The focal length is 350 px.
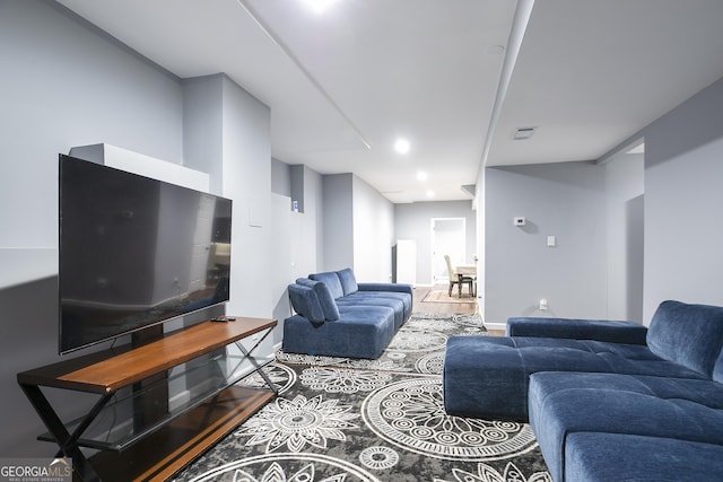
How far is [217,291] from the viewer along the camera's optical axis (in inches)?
99.4

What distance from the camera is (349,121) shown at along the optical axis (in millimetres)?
3818

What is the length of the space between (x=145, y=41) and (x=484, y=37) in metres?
2.20

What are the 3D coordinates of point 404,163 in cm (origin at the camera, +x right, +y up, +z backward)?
(71, 127, -576)

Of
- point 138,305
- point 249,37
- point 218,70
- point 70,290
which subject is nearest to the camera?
point 70,290

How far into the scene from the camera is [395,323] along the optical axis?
4641mm

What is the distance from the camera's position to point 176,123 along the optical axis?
9.00 feet

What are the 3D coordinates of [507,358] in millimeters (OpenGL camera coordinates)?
(959, -770, -2326)

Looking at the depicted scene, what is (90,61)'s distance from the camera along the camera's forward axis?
211cm

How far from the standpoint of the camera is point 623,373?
2117mm

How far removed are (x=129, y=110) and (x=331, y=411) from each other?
8.05 feet

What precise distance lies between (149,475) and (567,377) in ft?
7.36

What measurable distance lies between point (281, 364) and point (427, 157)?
364 centimetres

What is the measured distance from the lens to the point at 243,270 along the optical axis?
9.79 ft

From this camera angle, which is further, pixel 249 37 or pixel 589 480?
pixel 249 37

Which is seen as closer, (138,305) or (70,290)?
(70,290)

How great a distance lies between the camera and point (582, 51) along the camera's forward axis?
2029mm

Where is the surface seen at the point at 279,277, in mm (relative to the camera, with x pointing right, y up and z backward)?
(-927, -409, -4016)

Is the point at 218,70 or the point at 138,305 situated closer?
the point at 138,305

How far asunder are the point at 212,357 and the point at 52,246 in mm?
1293

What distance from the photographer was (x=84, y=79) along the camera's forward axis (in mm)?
2064

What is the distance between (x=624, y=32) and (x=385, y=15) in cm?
127

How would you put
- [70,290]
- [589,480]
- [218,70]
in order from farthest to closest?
[218,70] > [70,290] > [589,480]
